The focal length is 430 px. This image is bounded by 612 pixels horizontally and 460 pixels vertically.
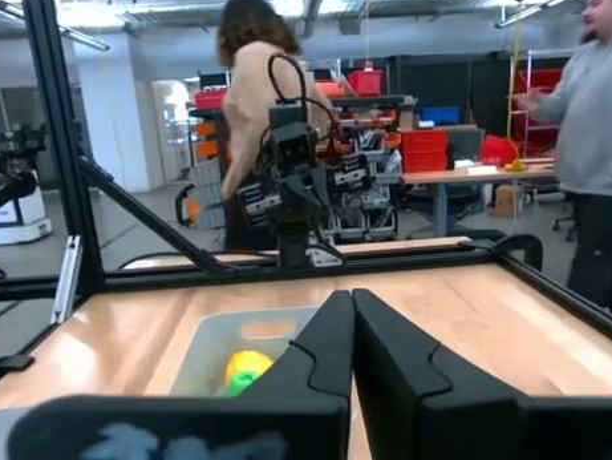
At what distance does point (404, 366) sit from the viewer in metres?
0.066

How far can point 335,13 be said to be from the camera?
450.5 centimetres

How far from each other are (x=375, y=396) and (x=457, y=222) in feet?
9.929

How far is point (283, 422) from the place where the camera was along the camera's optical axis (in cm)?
3.5

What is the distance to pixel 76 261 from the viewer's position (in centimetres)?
68.9

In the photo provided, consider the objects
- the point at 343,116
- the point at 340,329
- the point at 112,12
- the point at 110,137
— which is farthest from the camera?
the point at 110,137

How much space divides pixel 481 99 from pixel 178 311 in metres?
3.674

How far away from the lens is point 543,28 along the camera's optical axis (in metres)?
4.557

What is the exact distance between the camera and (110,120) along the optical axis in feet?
15.751

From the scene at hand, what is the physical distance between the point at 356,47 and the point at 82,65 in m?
2.969

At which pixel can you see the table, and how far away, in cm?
(491, 310), 58.6 cm

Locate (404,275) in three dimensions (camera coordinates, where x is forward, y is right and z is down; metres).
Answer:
(0.734, 0.168, 0.078)

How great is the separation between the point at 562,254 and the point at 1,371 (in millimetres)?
3240

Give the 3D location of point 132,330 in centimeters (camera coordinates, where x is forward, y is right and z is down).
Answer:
(59.5, -24.1, 13.9)

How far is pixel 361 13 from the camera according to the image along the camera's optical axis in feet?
14.782

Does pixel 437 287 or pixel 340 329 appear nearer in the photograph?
pixel 340 329

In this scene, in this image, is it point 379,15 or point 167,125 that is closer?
point 379,15

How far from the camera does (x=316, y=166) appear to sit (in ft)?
1.956
